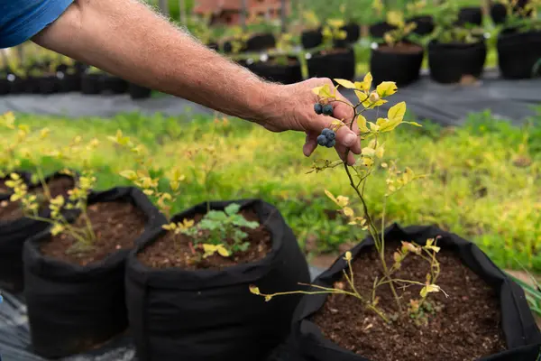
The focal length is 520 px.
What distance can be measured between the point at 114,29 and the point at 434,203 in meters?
1.90

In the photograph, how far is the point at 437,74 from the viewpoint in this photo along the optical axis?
4.12 metres

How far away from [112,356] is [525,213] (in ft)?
6.10

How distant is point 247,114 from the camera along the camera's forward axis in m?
1.22

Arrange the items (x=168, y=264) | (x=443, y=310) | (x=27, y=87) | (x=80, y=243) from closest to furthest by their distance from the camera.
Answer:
(x=443, y=310), (x=168, y=264), (x=80, y=243), (x=27, y=87)

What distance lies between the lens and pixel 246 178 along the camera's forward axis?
3.13 metres

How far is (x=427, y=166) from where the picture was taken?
9.95ft

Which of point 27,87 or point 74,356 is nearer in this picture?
point 74,356

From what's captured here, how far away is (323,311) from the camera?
1428 millimetres

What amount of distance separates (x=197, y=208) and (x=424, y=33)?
14.3 feet

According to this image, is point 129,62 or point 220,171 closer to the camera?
point 129,62

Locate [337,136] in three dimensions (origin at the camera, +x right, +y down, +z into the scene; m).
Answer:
(0.14, -0.09, 1.09)

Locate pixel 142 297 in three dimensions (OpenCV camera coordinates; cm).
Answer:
(-41, 37, 166)

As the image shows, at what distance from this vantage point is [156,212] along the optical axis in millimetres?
2176

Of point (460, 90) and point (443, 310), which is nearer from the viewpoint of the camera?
point (443, 310)

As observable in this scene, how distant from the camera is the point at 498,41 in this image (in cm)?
400

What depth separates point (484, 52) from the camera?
4.01m

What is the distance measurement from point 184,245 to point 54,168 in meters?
2.39

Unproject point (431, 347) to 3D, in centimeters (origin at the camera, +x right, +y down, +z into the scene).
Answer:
(40, 41, 129)

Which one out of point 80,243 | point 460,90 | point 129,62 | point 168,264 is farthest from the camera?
point 460,90

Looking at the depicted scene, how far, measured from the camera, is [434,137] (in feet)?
11.5

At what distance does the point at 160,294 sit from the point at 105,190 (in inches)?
38.1

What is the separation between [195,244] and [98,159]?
2197 mm
